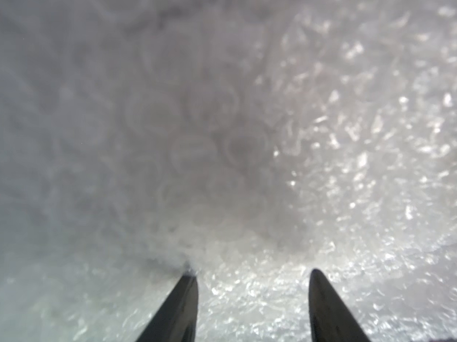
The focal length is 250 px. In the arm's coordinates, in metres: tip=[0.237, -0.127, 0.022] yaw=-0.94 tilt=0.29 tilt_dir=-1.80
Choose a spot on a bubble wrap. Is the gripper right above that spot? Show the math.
Bubble wrap: pixel (253, 105)
Where the gripper would land: (256, 271)
Error right in the picture ~ -0.001 m
Error up in the picture ~ 0.072 m
Picture right, in the arm's axes = (cos(yaw), sin(yaw)) = (cos(-0.94), sin(-0.94)) = (0.590, -0.808)
Picture up, in the arm's axes = (-sin(yaw), cos(yaw)) = (0.808, 0.590)
Move = error right * picture right + error up * picture up = -0.001 * (0.590, -0.808) + 0.072 * (0.808, 0.590) = (0.058, 0.043) m
Target = tip + move = (0.237, -0.127) + (0.058, 0.043) = (0.295, -0.084) m
Length of the move = sqrt(0.058**2 + 0.043**2) = 0.072 m
Lined up (within 0.02 m)? 0.072 >= 0.02, so no
